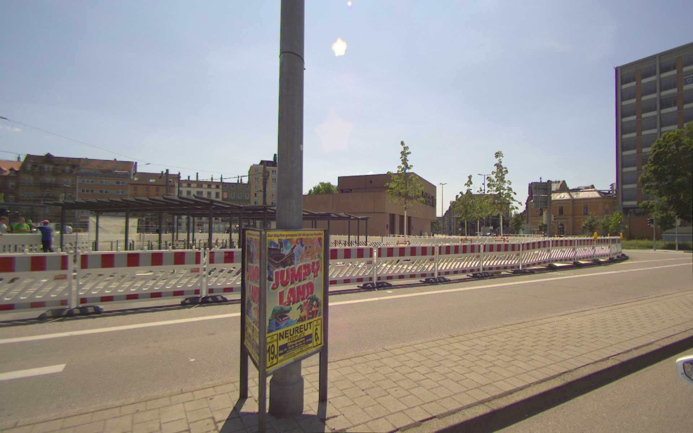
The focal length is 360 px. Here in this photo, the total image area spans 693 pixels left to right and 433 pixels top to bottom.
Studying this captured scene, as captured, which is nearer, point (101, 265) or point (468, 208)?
point (101, 265)

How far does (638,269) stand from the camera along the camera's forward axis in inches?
507

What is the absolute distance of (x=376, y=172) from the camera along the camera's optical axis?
1577 inches

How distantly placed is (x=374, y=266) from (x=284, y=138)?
455 inches

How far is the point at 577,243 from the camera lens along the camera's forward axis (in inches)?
623

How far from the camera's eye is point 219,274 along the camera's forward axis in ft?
40.5

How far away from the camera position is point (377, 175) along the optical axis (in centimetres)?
4000

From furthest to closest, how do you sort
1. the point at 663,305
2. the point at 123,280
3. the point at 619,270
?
the point at 619,270
the point at 123,280
the point at 663,305

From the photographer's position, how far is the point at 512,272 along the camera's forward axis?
12.0 metres

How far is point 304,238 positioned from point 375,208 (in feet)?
91.6

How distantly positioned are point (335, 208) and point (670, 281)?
80.1 feet

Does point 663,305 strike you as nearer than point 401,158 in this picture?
Yes

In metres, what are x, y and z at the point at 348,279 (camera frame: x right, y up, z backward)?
(-0.01, -1.52, -9.26)

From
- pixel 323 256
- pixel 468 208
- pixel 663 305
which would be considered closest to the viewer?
pixel 323 256

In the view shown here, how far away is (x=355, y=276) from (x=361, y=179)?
32.0 m

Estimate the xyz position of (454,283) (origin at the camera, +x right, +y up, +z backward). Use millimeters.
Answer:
(2876, -1683, -9678)

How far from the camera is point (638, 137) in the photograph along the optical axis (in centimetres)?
7682

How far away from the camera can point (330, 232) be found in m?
28.3

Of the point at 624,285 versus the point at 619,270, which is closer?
the point at 624,285

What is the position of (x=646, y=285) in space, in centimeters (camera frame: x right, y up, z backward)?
(757, -162, -903)

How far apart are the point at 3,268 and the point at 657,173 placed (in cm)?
6753

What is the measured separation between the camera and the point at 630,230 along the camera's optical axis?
222 feet

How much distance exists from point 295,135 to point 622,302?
6.63 metres
